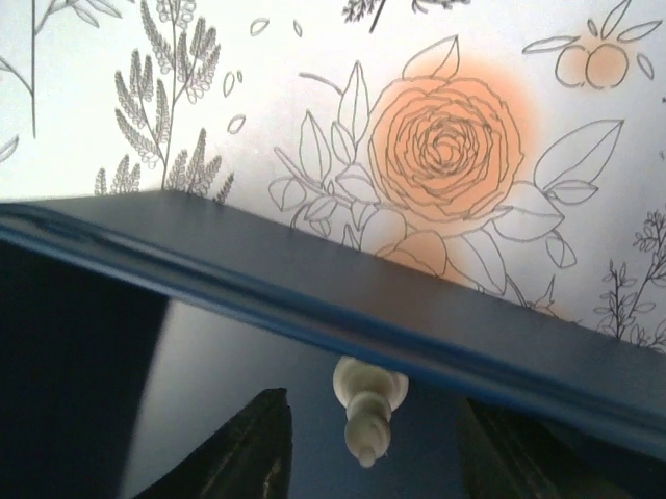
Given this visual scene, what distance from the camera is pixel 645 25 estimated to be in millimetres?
100

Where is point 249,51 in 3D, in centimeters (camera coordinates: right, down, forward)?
(-2.1, -5.0, 11.6)

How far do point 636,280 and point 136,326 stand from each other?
13.5 centimetres

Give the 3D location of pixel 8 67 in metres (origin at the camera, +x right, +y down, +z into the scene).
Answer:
(-0.085, -0.048, 0.126)

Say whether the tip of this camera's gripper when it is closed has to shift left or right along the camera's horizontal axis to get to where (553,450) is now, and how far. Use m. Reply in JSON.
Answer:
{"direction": "right", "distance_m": 0.021}

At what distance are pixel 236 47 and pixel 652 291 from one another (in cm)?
12.5

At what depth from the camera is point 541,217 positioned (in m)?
0.11

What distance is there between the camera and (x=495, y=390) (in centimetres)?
6.0

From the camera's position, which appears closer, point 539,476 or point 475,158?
point 539,476

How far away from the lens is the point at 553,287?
11.3cm

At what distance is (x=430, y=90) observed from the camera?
4.34 inches

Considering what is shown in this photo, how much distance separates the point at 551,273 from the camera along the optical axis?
113 mm

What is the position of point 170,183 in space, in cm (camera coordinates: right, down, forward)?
(-4.3, -1.8, 12.4)

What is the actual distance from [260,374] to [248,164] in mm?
58

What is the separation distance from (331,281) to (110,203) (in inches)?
1.84

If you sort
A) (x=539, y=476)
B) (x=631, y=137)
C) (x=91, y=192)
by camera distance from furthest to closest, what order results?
(x=91, y=192) > (x=631, y=137) > (x=539, y=476)

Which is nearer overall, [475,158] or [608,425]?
[608,425]

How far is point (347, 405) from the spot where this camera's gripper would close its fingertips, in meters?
0.02

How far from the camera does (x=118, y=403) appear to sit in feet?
0.44

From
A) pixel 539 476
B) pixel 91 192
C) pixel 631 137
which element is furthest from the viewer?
pixel 91 192

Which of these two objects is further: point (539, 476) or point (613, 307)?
point (613, 307)

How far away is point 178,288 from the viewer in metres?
0.06

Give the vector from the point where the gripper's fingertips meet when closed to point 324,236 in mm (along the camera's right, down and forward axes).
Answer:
(-13, -38, 26)

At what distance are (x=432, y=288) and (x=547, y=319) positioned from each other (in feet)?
0.11

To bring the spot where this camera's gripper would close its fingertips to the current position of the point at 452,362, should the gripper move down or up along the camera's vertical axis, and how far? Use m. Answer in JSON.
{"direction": "up", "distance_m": 0.018}

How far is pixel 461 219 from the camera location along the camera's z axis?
0.11 metres

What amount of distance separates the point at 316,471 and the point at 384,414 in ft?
0.15
